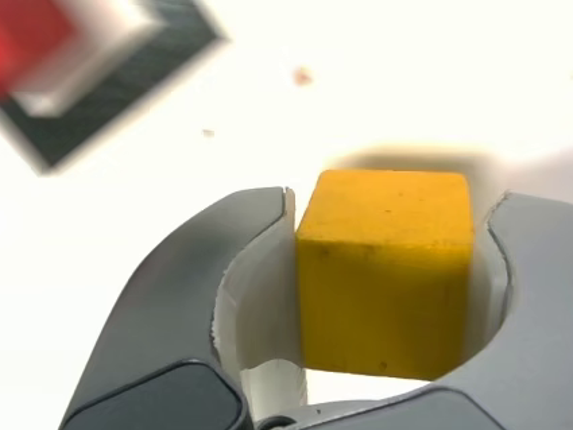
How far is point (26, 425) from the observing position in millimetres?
296

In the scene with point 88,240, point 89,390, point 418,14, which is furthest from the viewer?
point 88,240

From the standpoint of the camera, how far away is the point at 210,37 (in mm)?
170

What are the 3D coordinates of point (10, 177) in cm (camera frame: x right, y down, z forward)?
(-11.2, -1.5, 21.5)

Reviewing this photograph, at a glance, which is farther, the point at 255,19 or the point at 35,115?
the point at 35,115

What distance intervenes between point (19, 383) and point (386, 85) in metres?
0.246

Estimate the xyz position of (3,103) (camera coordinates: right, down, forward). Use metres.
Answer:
(-0.105, -0.041, 0.199)

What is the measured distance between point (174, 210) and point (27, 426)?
186mm

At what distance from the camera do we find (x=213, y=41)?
0.559ft

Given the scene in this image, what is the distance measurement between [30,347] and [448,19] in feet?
0.788

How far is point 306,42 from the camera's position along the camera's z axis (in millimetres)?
164

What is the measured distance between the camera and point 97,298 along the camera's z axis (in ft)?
0.773

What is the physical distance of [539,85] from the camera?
154 mm

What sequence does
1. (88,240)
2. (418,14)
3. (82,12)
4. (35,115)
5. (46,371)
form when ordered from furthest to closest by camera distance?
1. (46,371)
2. (88,240)
3. (35,115)
4. (82,12)
5. (418,14)

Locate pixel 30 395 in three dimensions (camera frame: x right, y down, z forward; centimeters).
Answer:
(-13.9, 9.8, 28.2)

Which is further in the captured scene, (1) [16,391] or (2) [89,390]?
(1) [16,391]

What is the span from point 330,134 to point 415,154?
0.029 m

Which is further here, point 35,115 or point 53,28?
point 35,115

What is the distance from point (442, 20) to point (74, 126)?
0.133 m

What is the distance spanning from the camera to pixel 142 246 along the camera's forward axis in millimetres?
216

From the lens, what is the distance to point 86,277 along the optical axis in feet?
0.757

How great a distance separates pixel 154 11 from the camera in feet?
0.560

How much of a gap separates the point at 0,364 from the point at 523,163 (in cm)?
26.8
